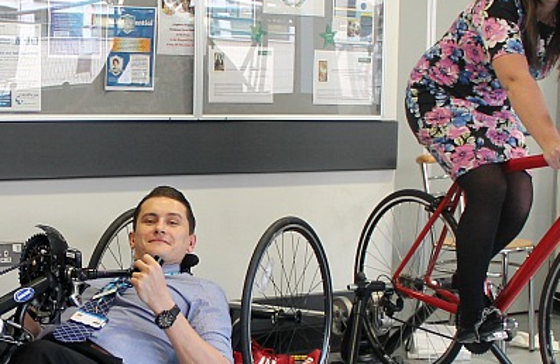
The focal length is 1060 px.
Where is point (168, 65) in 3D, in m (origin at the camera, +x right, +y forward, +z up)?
(-0.42, 3.96, 0.43)

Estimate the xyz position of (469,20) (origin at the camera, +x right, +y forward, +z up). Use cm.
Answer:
(60, 341, 51)

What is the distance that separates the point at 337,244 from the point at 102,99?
1.18 metres

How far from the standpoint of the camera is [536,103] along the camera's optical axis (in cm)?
312

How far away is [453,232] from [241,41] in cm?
109

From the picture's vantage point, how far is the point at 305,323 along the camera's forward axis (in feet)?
12.9

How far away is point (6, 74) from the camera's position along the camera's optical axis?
11.8ft

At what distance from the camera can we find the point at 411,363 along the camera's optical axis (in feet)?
13.7

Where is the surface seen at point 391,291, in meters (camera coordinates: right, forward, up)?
(0.40, 3.84, -0.40)

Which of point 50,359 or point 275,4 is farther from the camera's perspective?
point 275,4

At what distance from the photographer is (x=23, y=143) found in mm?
3623

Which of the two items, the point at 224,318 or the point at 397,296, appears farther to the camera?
the point at 397,296

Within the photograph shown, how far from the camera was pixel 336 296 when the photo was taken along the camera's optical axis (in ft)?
13.8

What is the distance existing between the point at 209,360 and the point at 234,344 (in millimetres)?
1031

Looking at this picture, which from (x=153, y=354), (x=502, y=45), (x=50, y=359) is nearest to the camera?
(x=50, y=359)

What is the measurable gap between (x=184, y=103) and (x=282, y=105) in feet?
1.42

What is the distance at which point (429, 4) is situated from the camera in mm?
5014

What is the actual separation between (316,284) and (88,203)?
1015mm

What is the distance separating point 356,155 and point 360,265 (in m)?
0.53

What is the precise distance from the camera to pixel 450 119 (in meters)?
3.50

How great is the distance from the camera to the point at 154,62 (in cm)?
392

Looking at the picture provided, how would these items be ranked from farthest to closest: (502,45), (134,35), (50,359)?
(134,35) > (502,45) > (50,359)

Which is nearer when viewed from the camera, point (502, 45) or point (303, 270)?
point (502, 45)
